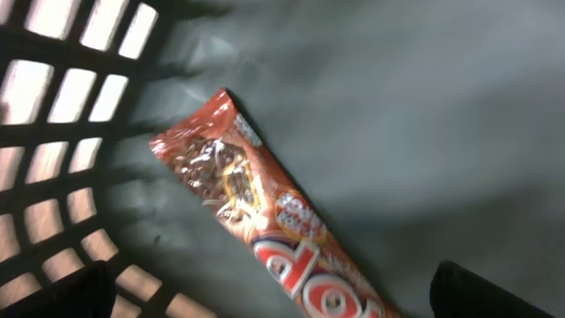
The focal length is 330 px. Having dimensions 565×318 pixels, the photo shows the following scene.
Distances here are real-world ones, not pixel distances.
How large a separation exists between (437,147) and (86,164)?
0.187m

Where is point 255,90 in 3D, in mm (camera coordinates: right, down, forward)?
(-14, -37, 178)

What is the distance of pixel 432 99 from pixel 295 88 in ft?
0.230

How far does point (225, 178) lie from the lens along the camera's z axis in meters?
0.183

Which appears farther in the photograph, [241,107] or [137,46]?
[241,107]

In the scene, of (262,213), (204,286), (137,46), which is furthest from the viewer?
(204,286)

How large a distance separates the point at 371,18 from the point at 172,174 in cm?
13.7

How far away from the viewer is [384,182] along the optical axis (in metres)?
0.182

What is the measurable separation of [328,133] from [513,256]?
12.1cm

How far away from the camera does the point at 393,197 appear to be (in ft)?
0.600

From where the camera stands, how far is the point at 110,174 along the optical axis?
0.612ft

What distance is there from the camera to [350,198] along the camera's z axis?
18.5cm

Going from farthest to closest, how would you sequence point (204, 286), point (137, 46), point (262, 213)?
point (204, 286)
point (262, 213)
point (137, 46)

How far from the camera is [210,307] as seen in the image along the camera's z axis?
19.8cm

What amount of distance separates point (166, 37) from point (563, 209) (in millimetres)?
223

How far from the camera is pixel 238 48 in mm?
174

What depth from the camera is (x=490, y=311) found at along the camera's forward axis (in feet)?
0.240

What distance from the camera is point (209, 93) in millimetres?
181

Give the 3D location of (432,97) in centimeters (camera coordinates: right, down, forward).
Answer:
(7.6, -3.1, 17.2)

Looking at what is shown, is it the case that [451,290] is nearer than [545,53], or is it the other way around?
[451,290]

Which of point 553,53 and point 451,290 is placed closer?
point 451,290

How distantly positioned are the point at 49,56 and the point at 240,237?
123 mm

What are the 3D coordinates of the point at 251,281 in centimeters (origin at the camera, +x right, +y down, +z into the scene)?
(-1.9, 7.4, 19.7)
